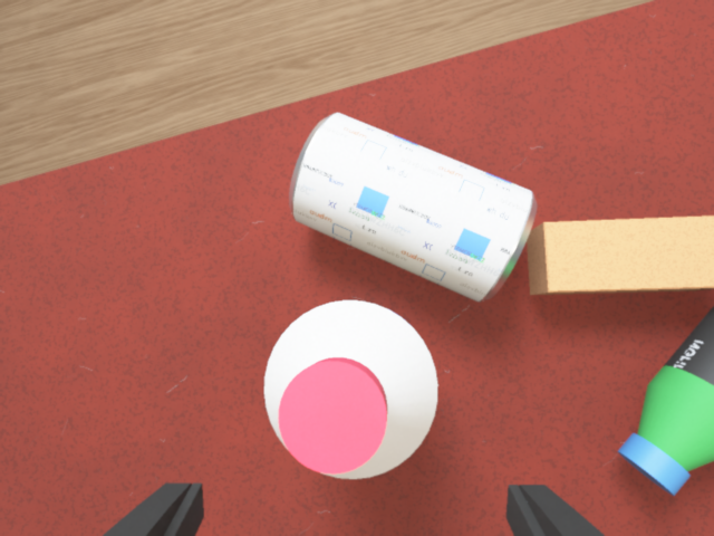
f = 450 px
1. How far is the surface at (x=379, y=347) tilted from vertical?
~32 degrees.
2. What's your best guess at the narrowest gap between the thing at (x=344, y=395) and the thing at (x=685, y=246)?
~74 millimeters.
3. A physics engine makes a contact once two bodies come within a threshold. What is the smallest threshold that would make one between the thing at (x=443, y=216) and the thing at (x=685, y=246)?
~10 millimeters.
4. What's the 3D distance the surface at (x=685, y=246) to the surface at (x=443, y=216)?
~134 millimeters.
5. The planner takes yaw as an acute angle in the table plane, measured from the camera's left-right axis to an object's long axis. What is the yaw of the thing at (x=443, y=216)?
~25 degrees.
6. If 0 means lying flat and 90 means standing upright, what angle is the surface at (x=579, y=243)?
~0 degrees.
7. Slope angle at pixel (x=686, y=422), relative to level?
~37 degrees.
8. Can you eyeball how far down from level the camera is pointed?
~82 degrees.
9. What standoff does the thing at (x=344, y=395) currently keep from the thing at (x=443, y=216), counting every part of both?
~25 millimeters.
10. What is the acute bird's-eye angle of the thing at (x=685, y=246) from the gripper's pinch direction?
~2 degrees.
